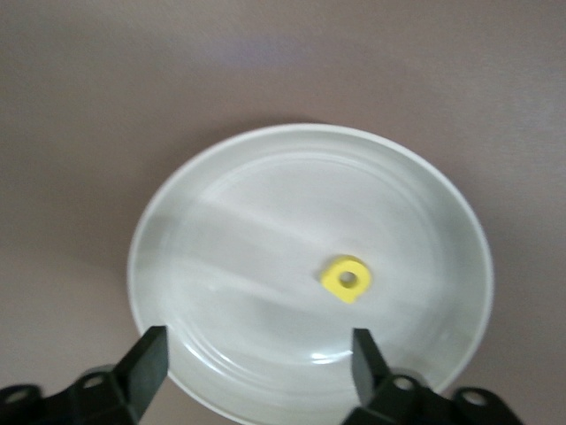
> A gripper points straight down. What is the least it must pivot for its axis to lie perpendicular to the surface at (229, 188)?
21°.
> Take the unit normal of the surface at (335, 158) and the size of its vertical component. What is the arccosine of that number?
30°.
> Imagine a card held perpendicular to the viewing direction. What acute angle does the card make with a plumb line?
70°.
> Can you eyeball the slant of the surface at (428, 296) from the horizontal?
21°.
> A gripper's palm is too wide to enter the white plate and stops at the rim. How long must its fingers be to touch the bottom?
2 centimetres.
